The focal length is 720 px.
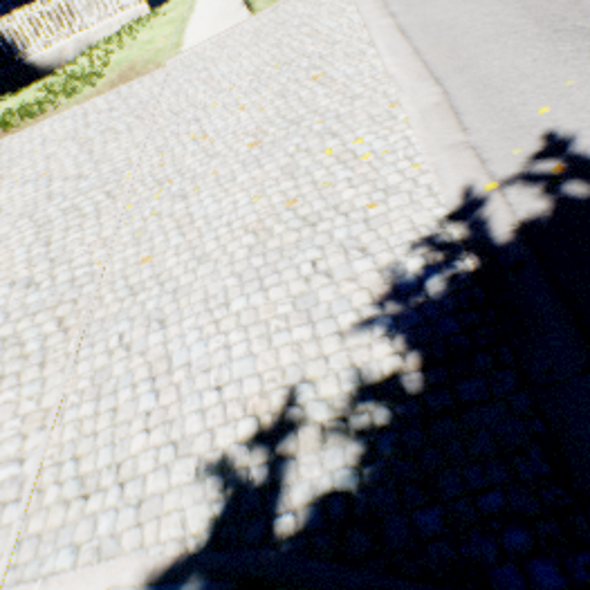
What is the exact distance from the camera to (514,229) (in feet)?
16.2

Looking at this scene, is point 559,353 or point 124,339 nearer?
point 559,353

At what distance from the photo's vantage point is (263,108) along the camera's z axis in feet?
27.4

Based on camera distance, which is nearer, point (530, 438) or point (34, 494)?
point (530, 438)

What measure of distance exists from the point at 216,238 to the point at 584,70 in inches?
136

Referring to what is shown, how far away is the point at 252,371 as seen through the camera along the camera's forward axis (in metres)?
4.76

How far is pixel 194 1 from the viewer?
15306mm

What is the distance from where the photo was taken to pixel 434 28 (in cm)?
838

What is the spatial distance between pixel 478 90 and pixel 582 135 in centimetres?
145

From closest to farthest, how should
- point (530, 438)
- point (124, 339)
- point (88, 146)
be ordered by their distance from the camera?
1. point (530, 438)
2. point (124, 339)
3. point (88, 146)

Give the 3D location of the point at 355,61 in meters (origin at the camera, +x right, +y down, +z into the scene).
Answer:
(0.71, -2.83, 8.47)

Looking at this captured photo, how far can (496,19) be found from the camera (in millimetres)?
7861

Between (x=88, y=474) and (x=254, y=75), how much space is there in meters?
6.45

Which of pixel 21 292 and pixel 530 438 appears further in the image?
pixel 21 292

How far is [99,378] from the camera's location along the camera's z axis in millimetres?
5448

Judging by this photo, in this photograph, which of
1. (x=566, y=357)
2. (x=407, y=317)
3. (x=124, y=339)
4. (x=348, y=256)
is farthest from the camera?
(x=124, y=339)

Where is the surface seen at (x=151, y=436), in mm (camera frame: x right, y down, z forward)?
(-936, 875, 4661)

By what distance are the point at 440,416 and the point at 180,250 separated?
3.26 m

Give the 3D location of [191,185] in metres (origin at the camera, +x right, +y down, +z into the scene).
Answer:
(-1.12, -1.21, 7.54)

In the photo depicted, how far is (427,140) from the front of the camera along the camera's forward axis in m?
6.32

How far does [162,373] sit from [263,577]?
1.93 metres

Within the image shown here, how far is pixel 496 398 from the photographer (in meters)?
3.95

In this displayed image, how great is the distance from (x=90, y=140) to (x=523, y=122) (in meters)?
6.74
